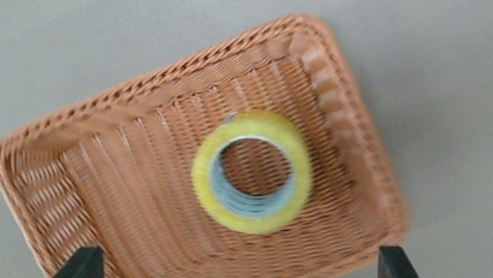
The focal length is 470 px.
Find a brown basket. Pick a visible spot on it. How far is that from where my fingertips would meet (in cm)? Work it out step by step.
Where the fingertips would meet: pixel (242, 257), depth ≈ 16.4 cm
Brown basket: pixel (93, 175), depth ≈ 48.8 cm
Forward = object depth − fingertip depth = 48.8 − 16.4 = 32.4 cm
Right of the fingertips ≈ -17.7 cm
Down from the fingertips ≈ 3.6 cm
Distance = √(forward² + right² + down²) = √(32.4² + (-17.7)² + 3.6²) = 37.1 cm
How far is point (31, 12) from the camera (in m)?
0.472
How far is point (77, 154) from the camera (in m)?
0.485
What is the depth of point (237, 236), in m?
0.498
